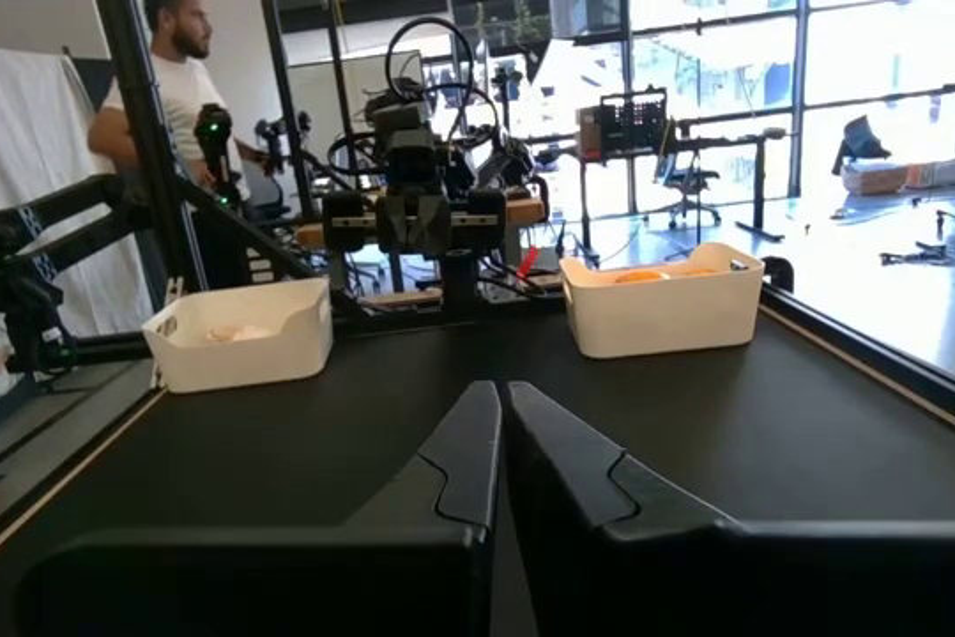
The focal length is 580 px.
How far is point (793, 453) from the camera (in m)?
0.41
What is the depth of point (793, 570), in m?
0.04
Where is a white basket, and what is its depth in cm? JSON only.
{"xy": [221, 306], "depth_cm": 73.3}
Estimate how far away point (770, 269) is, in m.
0.71
